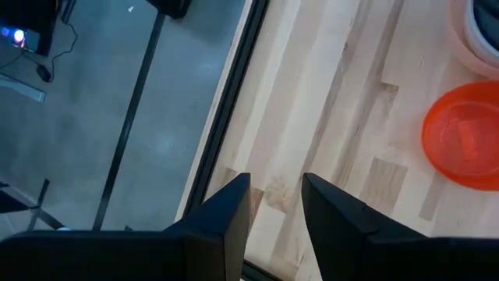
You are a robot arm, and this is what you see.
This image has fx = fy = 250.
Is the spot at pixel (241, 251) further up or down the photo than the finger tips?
down
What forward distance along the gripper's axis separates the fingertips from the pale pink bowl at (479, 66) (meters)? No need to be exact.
about 0.22 meters
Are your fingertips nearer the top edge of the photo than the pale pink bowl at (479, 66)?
no
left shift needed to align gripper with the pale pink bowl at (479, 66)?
no
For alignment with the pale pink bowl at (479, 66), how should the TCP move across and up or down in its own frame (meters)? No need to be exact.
0.26 meters to the right and 0.04 meters up
